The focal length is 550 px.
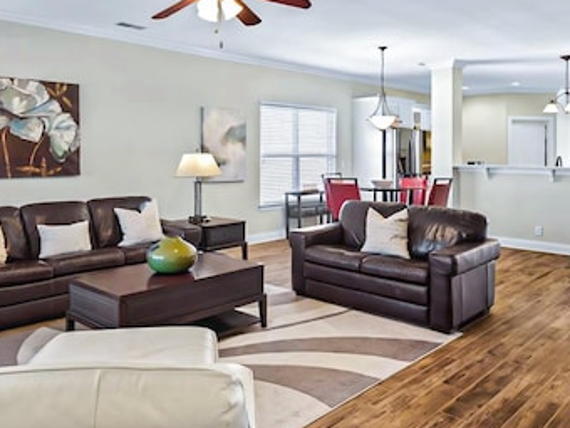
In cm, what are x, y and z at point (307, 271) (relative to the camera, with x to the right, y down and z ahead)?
(21, 49, 500)

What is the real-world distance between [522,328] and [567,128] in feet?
29.3

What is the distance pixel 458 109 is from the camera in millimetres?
7681

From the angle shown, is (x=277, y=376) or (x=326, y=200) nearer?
(x=277, y=376)

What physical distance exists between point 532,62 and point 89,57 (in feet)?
19.6

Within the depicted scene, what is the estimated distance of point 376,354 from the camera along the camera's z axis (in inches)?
147

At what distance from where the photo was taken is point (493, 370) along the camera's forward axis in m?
3.47

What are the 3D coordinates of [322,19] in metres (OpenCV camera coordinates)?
(0.37, -1.92, 5.15)

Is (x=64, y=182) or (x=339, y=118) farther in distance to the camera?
(x=339, y=118)

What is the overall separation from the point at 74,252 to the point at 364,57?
14.7 ft

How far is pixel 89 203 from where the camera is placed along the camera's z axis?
5208 millimetres

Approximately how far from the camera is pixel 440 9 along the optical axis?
4738 millimetres

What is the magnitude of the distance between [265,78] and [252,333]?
14.9 ft

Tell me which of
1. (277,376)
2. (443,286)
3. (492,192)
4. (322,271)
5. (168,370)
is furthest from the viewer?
(492,192)

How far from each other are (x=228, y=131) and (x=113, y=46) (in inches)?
74.3

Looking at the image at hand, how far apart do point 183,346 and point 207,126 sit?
4624mm

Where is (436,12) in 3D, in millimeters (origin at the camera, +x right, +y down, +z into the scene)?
(1422, -1885, 4855)

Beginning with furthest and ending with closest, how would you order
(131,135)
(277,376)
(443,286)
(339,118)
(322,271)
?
(339,118), (131,135), (322,271), (443,286), (277,376)

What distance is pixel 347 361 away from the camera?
3611mm

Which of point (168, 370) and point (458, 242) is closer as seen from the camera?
point (168, 370)

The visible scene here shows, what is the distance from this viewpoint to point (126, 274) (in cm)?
401

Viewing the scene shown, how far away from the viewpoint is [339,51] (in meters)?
6.75

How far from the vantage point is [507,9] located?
4.70m
